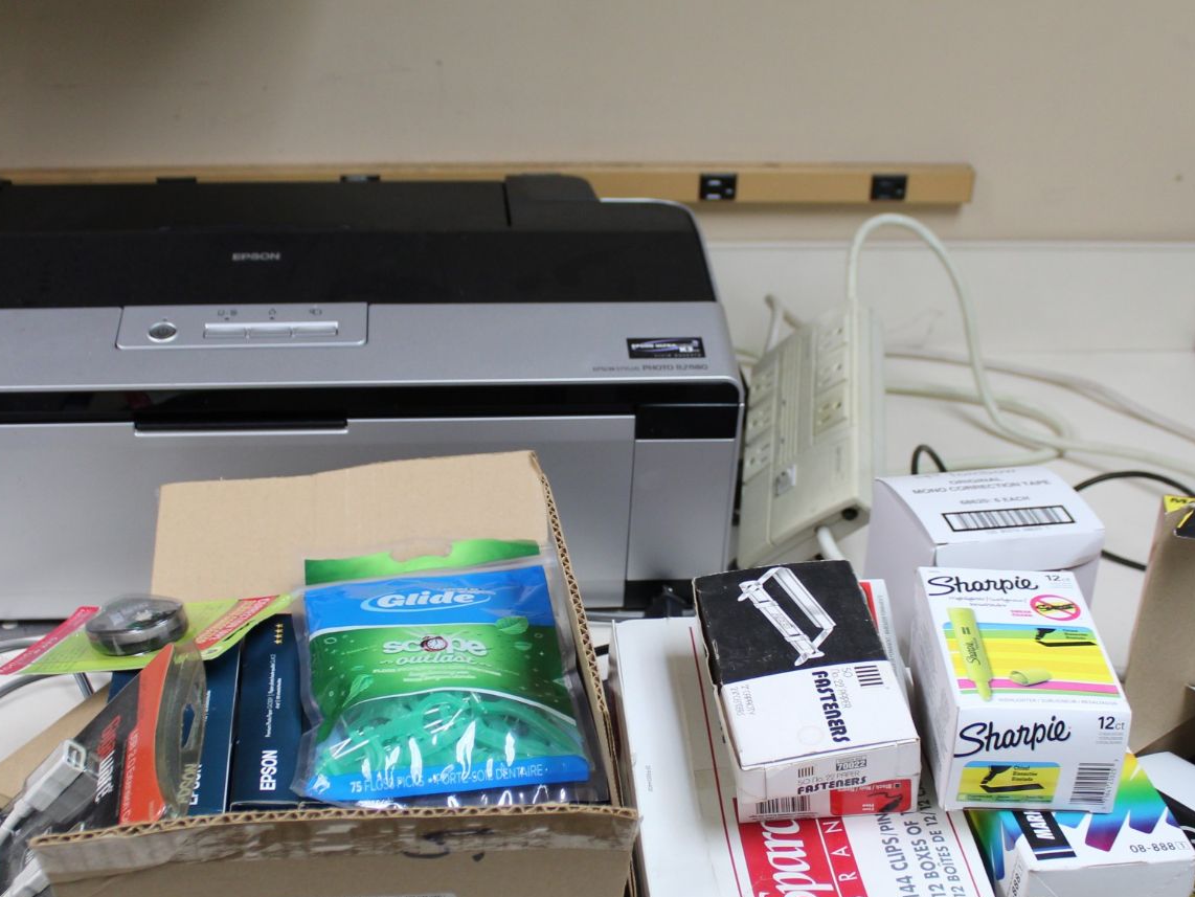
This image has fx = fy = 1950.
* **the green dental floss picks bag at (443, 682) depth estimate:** 91 cm.
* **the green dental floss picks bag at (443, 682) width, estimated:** 13 cm.
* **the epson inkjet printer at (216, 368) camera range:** 110 cm.
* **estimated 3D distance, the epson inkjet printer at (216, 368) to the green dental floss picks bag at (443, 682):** 29 cm.
